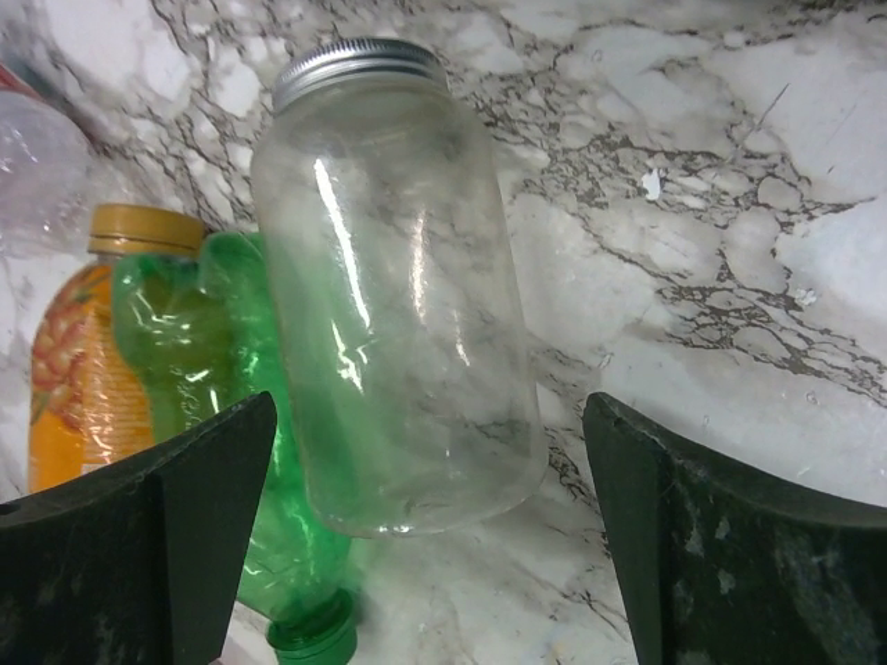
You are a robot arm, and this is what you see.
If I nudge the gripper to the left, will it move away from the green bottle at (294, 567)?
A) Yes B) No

B

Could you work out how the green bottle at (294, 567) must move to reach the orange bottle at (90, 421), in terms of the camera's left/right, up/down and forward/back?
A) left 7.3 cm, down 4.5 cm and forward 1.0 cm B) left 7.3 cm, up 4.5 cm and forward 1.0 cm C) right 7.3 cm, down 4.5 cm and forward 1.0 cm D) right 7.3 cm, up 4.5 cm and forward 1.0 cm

B

